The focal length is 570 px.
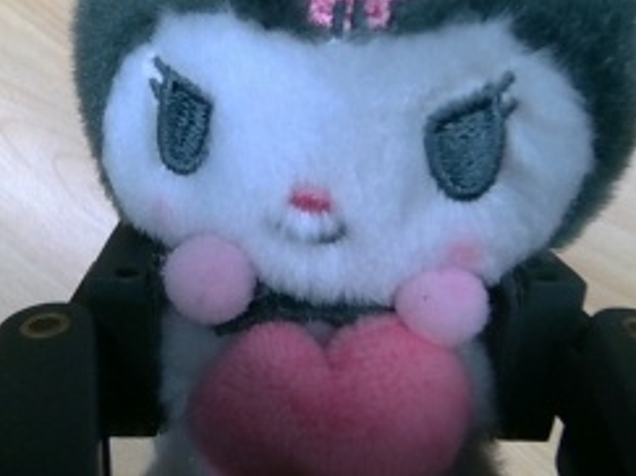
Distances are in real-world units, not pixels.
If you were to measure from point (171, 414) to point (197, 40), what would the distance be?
49mm

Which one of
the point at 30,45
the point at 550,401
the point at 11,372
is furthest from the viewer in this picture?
the point at 30,45

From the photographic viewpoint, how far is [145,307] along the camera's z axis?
75 mm

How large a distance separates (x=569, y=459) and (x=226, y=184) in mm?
56

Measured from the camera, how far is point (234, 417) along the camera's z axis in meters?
0.07

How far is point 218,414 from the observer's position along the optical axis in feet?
0.23

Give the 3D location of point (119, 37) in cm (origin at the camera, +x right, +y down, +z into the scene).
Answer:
(-2.5, -2.5, 6.7)

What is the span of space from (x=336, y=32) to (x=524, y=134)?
0.083 feet

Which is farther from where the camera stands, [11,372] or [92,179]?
[92,179]

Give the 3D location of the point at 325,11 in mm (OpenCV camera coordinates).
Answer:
(1, -25, 63)

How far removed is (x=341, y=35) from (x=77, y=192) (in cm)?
21.6

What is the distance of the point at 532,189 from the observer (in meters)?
0.07

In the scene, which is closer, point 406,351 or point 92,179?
point 406,351

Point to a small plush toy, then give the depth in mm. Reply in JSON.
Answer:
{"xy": [349, 171], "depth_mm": 70}

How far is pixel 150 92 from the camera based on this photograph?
6.9 cm

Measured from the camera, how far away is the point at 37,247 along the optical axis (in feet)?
0.82

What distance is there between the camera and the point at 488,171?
71 millimetres

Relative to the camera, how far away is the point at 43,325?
7.0 centimetres
